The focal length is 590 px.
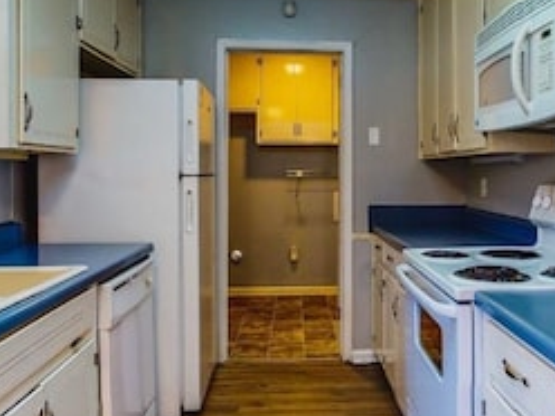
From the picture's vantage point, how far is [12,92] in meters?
2.12

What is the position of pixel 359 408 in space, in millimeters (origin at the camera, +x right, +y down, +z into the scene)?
(421, 983, 2985)

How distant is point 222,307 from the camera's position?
12.2 feet

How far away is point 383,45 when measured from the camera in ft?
11.9

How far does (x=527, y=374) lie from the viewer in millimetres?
1240

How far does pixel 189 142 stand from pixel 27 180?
802 mm

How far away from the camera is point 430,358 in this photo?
1.93 metres

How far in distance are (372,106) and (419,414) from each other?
6.69ft

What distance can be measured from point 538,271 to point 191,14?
2.62 m

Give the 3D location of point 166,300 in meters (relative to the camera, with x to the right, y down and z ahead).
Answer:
(-0.50, 0.43, 2.89)

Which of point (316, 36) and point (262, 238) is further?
point (262, 238)

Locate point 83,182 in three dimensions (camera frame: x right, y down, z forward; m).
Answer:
(-0.87, -0.13, 2.81)

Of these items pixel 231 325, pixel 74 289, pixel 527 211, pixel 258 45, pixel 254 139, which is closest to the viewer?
pixel 74 289

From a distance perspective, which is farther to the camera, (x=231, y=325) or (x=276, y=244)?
(x=276, y=244)

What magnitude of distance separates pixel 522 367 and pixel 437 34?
2.27 meters

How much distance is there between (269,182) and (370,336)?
8.27 ft

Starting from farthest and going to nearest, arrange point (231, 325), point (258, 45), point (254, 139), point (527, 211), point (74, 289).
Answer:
point (254, 139) > point (231, 325) > point (258, 45) > point (527, 211) > point (74, 289)

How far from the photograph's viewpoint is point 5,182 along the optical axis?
269 centimetres

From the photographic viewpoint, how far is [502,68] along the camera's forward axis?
6.45ft

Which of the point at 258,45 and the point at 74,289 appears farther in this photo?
the point at 258,45

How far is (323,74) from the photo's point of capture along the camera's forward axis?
5512 mm

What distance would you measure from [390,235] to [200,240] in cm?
93

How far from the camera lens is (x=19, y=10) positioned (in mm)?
2133
